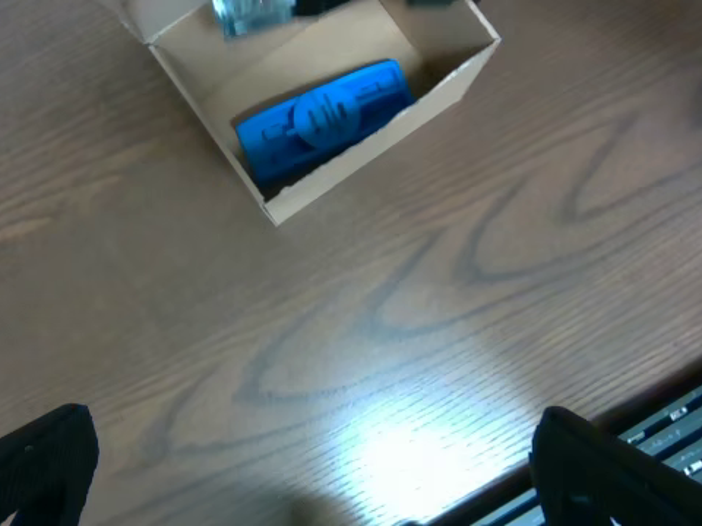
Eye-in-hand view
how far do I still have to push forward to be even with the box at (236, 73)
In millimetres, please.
373
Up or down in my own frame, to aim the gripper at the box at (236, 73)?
up
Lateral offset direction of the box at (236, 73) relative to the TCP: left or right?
left
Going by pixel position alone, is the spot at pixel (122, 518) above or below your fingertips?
below
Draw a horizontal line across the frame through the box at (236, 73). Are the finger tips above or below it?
below
